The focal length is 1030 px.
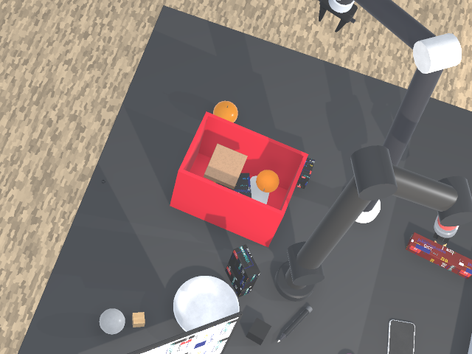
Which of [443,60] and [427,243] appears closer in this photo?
[443,60]

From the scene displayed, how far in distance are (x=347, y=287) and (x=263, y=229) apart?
0.296m

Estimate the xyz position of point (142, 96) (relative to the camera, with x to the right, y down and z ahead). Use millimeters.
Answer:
(-275, -236, 3023)

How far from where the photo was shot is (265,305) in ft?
9.171

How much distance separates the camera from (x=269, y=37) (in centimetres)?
404.2

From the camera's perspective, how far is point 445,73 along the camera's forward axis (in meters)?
4.100

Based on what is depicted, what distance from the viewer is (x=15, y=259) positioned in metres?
3.474

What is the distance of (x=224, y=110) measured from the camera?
297.0 centimetres

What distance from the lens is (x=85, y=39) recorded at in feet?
12.809

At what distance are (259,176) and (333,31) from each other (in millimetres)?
1448

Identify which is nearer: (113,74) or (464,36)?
(113,74)

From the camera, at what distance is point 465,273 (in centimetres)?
290.6

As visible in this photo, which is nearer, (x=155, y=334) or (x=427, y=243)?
(x=155, y=334)

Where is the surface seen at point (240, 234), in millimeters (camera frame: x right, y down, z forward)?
(11, 160, 2868)

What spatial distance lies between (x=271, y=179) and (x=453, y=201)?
1.971ft

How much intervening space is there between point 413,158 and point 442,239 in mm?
542

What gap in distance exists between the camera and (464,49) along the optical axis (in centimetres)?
416.9
